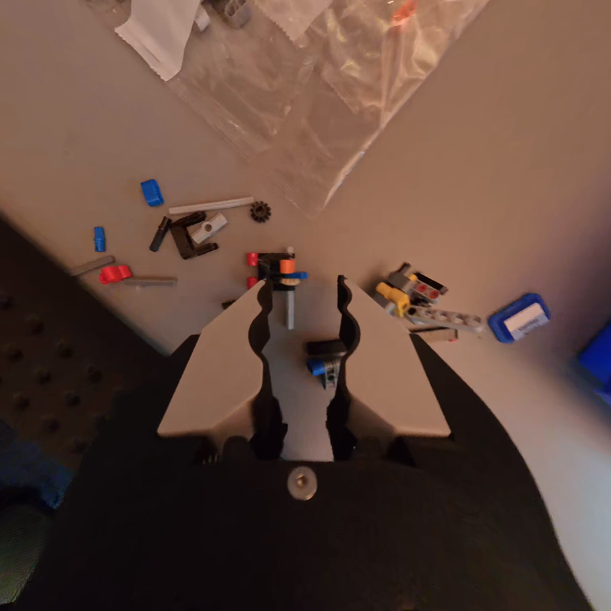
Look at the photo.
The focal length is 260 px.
**Judging by depth only, is the surface at (348, 404) nearer to the viewer than the grey table at (463, 198)? Answer yes or no.**
Yes

**Judging by depth only, is the surface at (568, 449) nearer to the viewer than the surface at (49, 423)? Answer yes or no.**
No

**Where along the depth axis is the black gear at (260, 211), counting from the camera? In cm, please.**
16.8 cm

**How much is the distance from the black gear at (260, 211) to the surface at (312, 229)? In cm, please.**
3.6 cm

**Find the real distance, not the image one, between the surface at (270, 221) and the grey table at (463, 198). In cm, please.**
12.8 cm

**How far does the camera sit from the surface at (382, 246)? In cm, please.**
17.3 cm

**Let me check the distance from the surface at (348, 404) to the surface at (123, 368). In cm, please.**
15.0 cm

